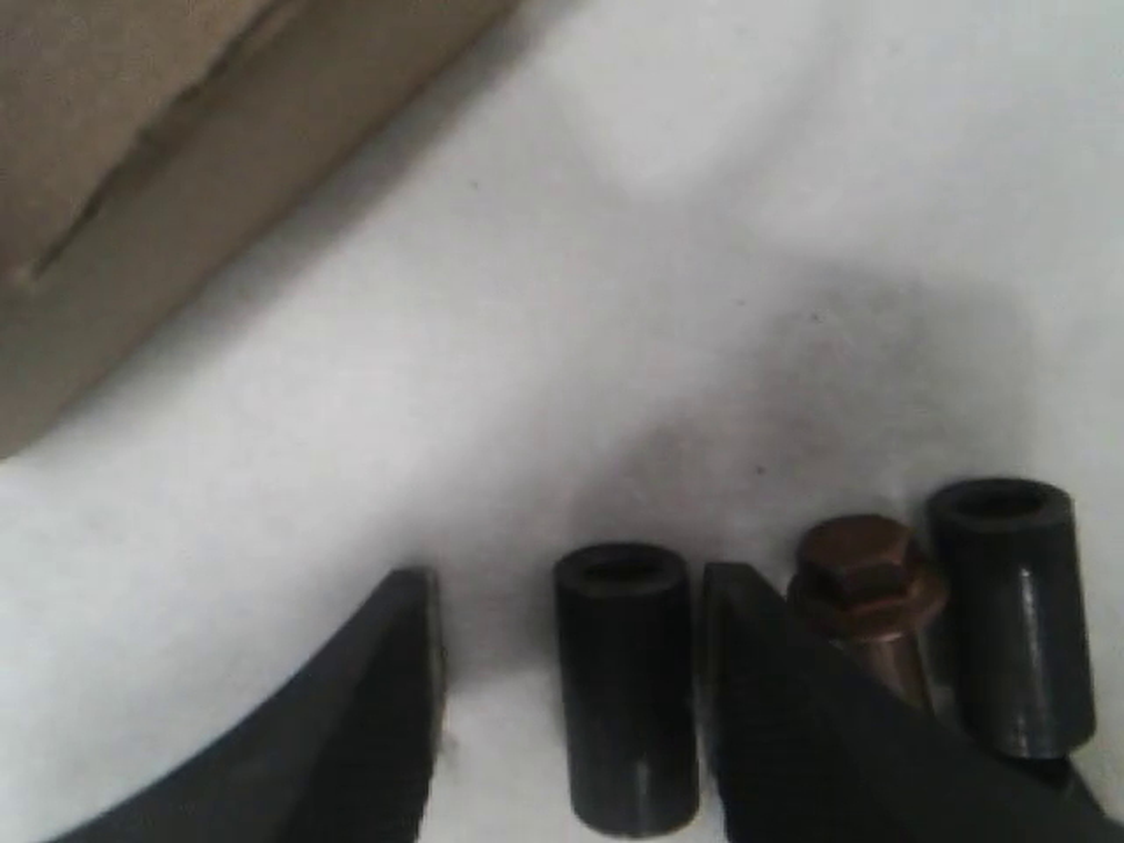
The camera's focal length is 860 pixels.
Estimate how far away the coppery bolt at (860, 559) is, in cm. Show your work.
Actual size ~ 1.4 cm
Endpoints: (798, 563), (910, 556)
Size in pixels = sqrt((910 - 798)**2 + (563 - 556)**2) = 112 px
Depth = focal length * actual size / size in pixels = 860 * 1.4 / 112 = 10.8 cm
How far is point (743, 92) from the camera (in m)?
0.122
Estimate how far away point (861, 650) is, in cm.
11.0
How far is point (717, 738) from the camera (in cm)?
11.0
